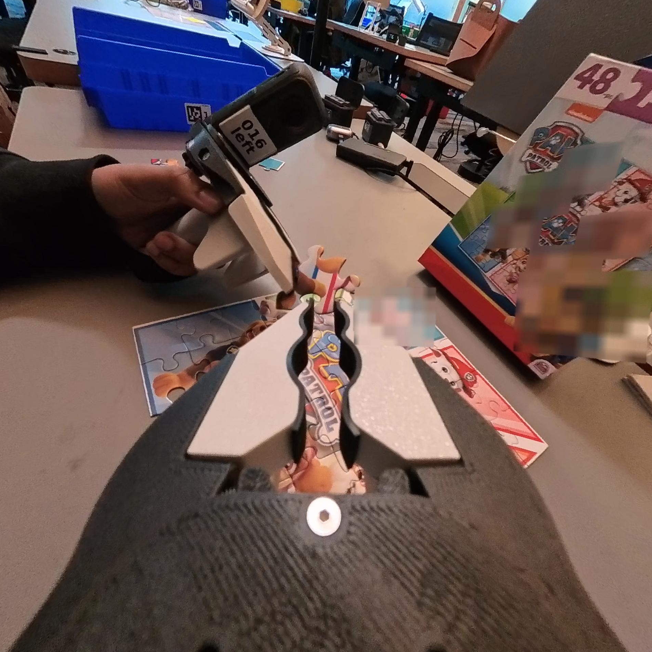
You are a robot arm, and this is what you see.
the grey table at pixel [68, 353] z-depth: 7.7 in
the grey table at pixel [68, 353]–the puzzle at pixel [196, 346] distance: 3.3 in
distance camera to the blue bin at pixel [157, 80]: 16.0 in
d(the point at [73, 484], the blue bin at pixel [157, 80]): 20.8 in
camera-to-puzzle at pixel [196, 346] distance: 8.6 in
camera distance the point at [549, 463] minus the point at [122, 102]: -7.6 in
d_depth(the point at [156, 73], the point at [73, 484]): 9.8 in
